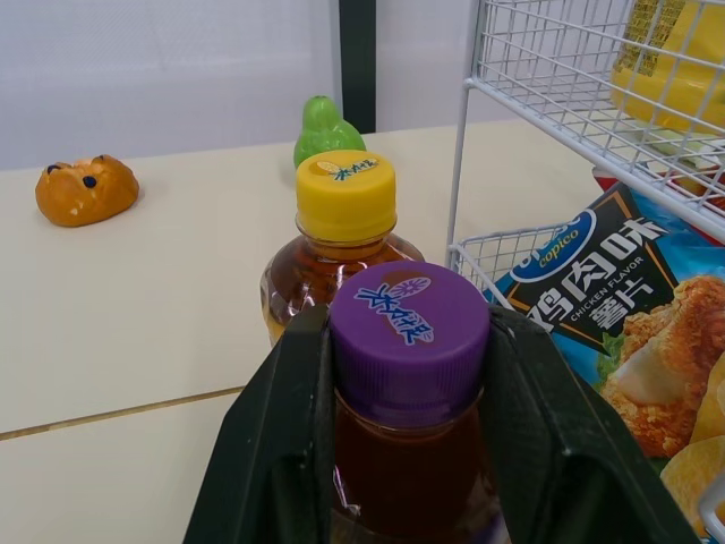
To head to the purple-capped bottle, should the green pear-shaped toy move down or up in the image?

down

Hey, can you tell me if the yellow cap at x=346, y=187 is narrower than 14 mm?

no

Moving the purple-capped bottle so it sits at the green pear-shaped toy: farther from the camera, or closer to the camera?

farther

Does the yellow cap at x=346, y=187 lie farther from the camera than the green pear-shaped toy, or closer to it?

closer

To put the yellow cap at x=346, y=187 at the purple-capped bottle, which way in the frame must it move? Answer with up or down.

down

